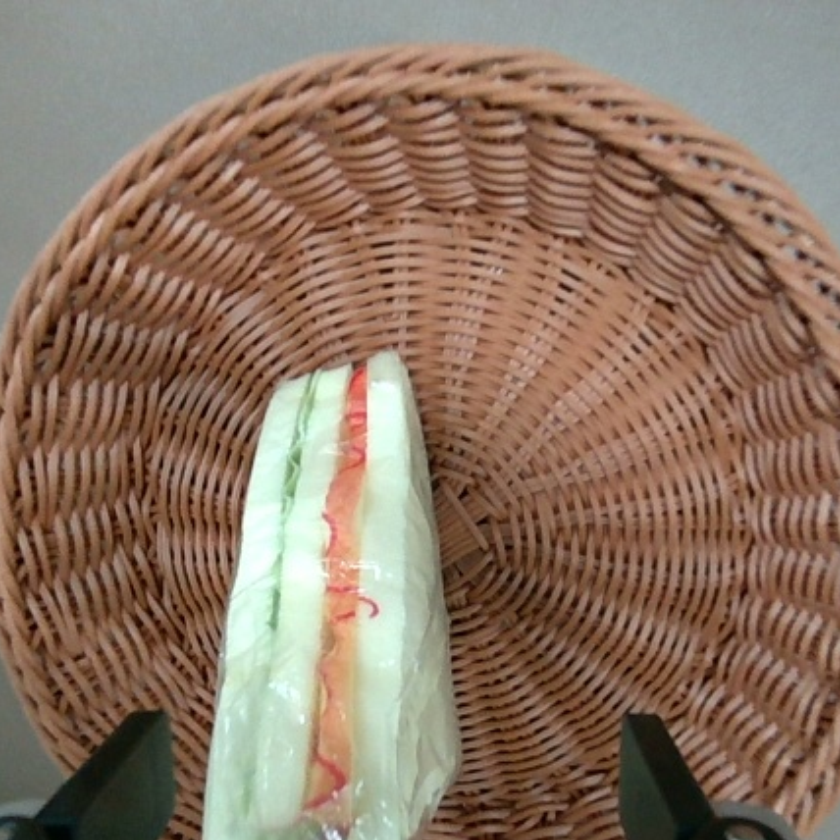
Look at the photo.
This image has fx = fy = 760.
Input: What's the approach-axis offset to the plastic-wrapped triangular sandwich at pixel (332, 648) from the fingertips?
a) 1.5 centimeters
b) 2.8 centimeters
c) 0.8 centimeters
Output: b
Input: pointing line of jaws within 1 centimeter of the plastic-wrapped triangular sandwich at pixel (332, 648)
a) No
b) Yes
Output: a
